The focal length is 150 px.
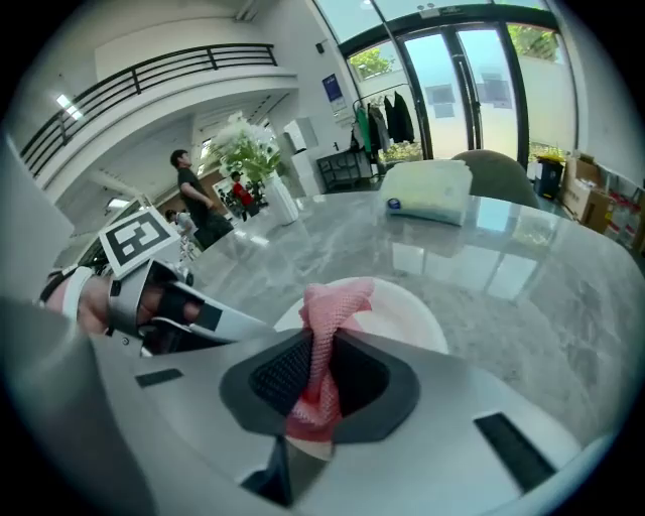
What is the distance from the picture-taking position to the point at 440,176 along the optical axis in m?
0.166

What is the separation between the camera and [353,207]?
0.343 meters

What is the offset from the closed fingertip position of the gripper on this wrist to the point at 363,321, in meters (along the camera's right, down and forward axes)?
(0.046, 0.010, 0.028)

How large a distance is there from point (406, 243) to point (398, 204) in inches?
2.82

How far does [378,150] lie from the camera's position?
2159mm

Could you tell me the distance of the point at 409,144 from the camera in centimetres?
215.0

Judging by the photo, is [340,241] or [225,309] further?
[340,241]

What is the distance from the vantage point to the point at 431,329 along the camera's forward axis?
10.0 cm

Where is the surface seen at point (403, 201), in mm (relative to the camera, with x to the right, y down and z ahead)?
(128, -85, 213)

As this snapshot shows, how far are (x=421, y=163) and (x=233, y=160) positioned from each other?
0.447 metres

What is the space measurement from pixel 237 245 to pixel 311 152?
10.865 feet

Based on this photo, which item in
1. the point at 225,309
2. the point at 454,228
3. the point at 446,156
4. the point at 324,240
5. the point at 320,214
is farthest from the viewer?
the point at 446,156

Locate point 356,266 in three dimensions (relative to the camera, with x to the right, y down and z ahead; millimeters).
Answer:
(44, 15, 193)

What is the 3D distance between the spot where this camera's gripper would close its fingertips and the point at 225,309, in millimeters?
76

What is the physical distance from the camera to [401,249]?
0.187 metres

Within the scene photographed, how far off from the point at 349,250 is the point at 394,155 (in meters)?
3.318

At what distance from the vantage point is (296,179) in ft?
11.339

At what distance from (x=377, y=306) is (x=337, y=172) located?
11.383 ft

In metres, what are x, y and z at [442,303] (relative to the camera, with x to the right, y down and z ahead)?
(0.112, 0.045, 0.115)

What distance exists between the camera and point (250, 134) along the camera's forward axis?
29.5cm

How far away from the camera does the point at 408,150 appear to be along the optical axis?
225.9cm

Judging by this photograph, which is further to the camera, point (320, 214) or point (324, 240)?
point (320, 214)

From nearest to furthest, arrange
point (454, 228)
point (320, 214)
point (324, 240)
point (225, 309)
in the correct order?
point (225, 309) → point (454, 228) → point (324, 240) → point (320, 214)

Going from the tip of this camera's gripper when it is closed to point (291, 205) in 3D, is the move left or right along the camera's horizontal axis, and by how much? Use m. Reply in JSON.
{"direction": "left", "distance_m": 0.072}

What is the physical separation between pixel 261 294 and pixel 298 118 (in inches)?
147.86

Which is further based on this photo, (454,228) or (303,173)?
(303,173)
